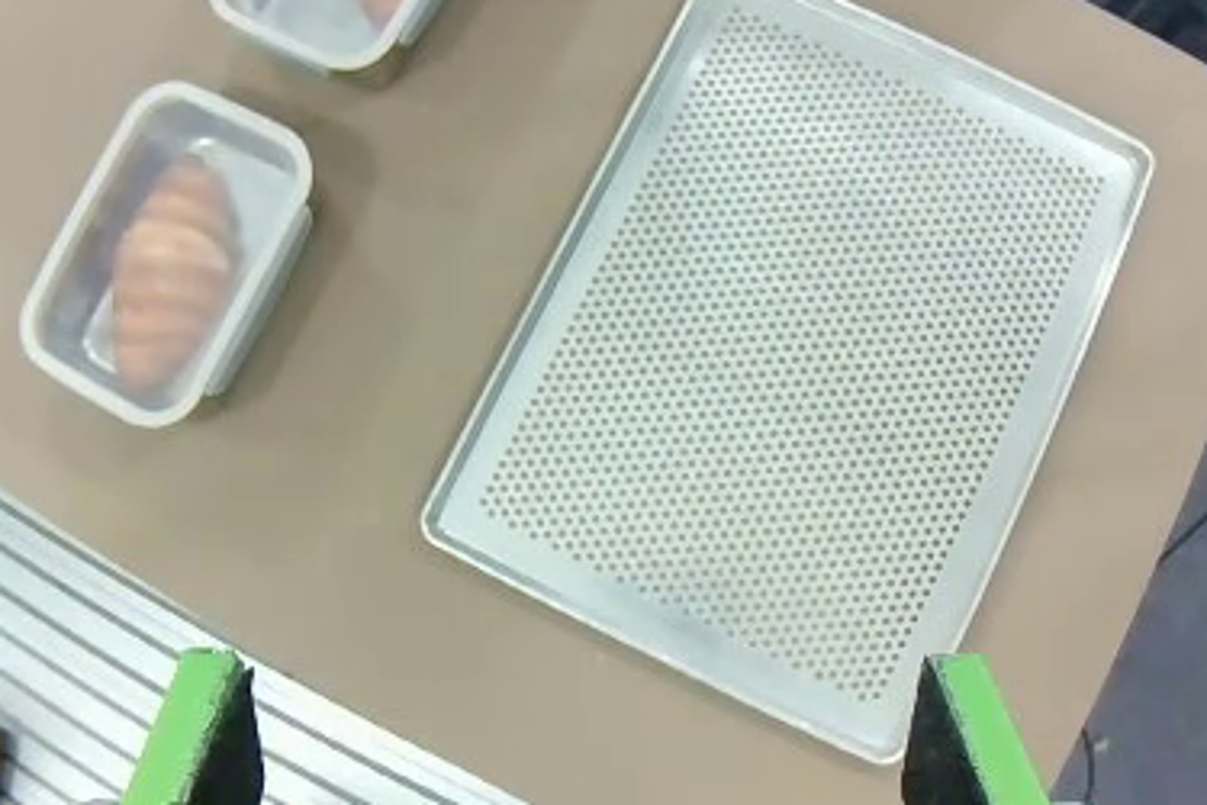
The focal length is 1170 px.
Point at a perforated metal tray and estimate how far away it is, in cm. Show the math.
Pixel: (754, 439)
Endpoints: (568, 235), (1034, 468)
Size in the image = √((1034 − 568)² + (468 − 235)²) = 521 px
True size ≈ 30.8 cm
Distance from the camera = focal length × true size / size in the image = 1170 × 30.8 / 521 = 69.2 cm
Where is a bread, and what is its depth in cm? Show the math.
Pixel: (175, 255)
Endpoints: (175, 165), (175, 378)
Size in the image = 378 − 165 = 213 px
True size ≈ 13.3 cm
Distance from the camera = focal length × true size / size in the image = 1170 × 13.3 / 213 = 73.1 cm
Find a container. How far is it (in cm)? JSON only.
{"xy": [181, 123], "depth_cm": 69.2}
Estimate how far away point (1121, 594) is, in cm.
63.3
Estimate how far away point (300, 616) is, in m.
0.67
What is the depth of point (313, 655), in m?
0.66
